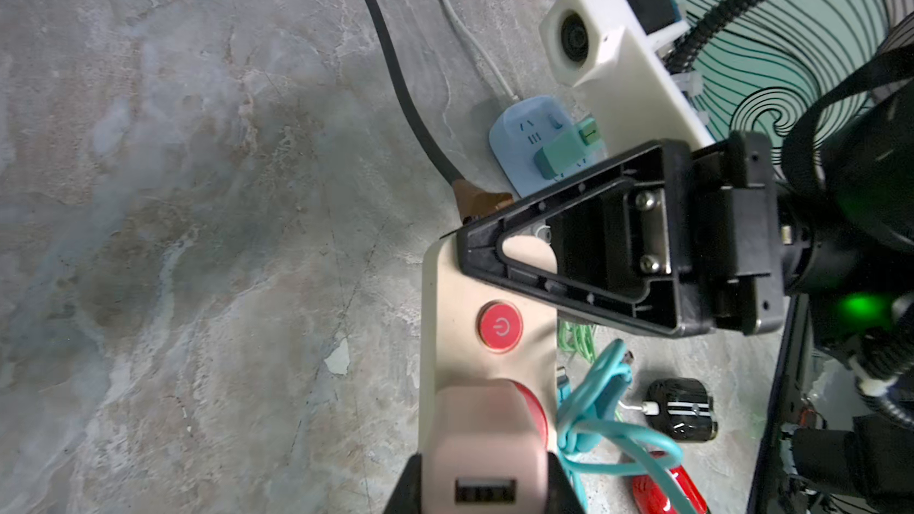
**Question:** The pink charger plug is how far from the camera? In centimeters, please. Round it. Leave out the unit.
**Answer:** 8

**Question:** Let me know the depth of the red power button. In centimeters, please. Round it. Leave out the unit.
**Answer:** 12

